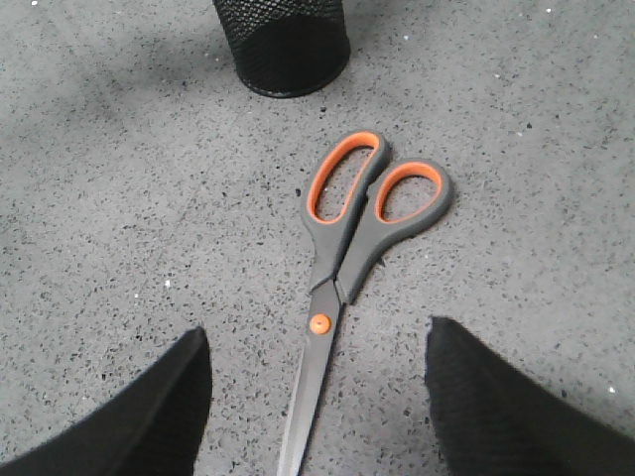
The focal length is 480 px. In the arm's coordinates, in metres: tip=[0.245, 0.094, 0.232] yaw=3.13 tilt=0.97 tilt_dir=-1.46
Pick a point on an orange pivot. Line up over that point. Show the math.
Orange pivot: at (320, 321)
Where the gripper would land: (374, 446)
Error right in the picture ≈ -0.019 m
Error up in the picture ≈ 0.055 m
Picture right, in the arm's axes = (cos(yaw), sin(yaw)) = (cos(3.13), sin(3.13)) = (-1.000, 0.012)
Picture up, in the arm's axes = (-sin(yaw), cos(yaw)) = (-0.012, -1.000)
Move = error right × picture right + error up × picture up = -0.019 × (-1.000, 0.012) + 0.055 × (-0.012, -1.000) = (0.018, -0.055) m
Goal = tip + move = (0.245, 0.094) + (0.018, -0.055) = (0.263, 0.039) m
Distance to move = √(0.018² + (-0.055)²) = 0.058 m
Lined up before the move (within 0.02 m)? 0.058 ≥ 0.02, so no
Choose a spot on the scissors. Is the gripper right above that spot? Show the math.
Scissors: at (349, 242)
Where the gripper would land: (374, 446)
Error right in the picture ≈ -0.002 m
Error up in the picture ≈ 0.098 m
Picture right, in the arm's axes = (cos(yaw), sin(yaw)) = (cos(3.13), sin(3.13)) = (-1.000, 0.012)
Picture up, in the arm's axes = (-sin(yaw), cos(yaw)) = (-0.012, -1.000)
Move = error right × picture right + error up × picture up = -0.002 × (-1.000, 0.012) + 0.098 × (-0.012, -1.000) = (0.001, -0.098) m
Goal = tip + move = (0.245, 0.094) + (0.001, -0.098) = (0.246, -0.004) m
Distance to move = √(0.001² + (-0.098)²) = 0.098 m
Lined up (within 0.02 m)? 0.098 ≥ 0.02, so no
